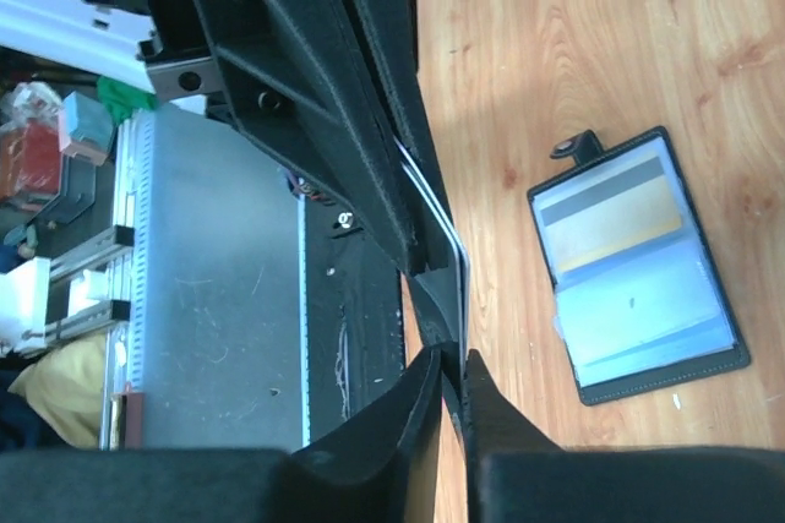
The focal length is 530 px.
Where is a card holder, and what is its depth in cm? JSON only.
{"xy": [648, 331], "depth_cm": 30.8}
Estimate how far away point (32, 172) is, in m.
2.891
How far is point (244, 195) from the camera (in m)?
0.610
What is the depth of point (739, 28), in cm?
31.9
